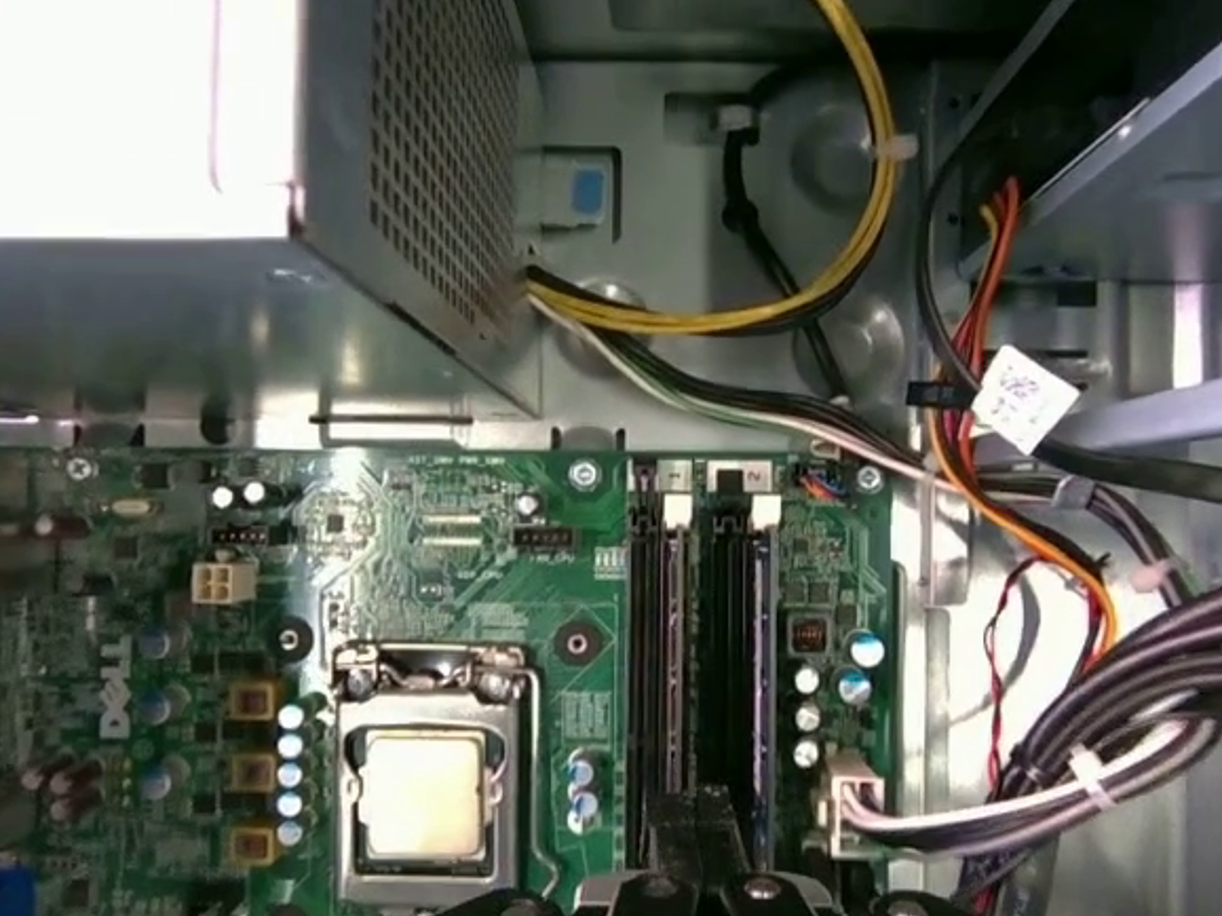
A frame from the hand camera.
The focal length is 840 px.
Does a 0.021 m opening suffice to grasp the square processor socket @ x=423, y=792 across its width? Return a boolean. false
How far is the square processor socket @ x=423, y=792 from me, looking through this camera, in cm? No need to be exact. around 21 cm
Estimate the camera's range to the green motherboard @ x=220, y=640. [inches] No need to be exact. around 8 in
